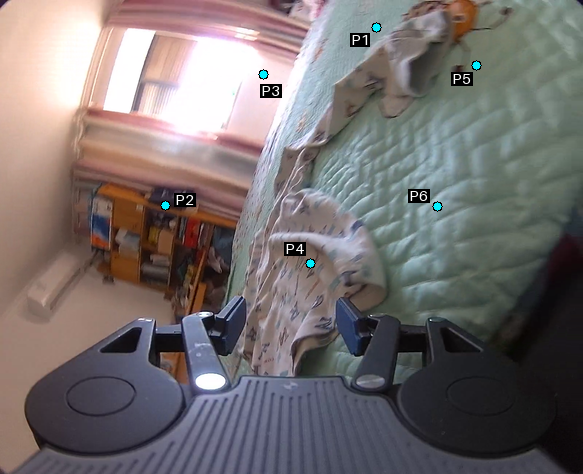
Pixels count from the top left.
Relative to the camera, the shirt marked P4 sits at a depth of 28.8 cm.
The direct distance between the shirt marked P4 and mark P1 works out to 32.3 cm.
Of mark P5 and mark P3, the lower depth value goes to mark P5.
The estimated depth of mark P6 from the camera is 13.0 cm.
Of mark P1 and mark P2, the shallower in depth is mark P1.
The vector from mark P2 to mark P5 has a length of 253.9 cm.
